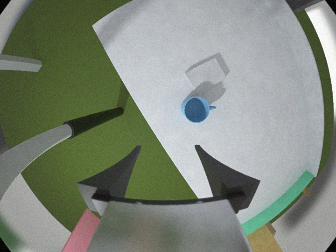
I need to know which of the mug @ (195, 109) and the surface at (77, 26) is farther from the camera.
The surface at (77, 26).
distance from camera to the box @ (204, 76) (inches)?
Approx. 16.7 inches.
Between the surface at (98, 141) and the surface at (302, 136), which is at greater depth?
The surface at (98, 141).
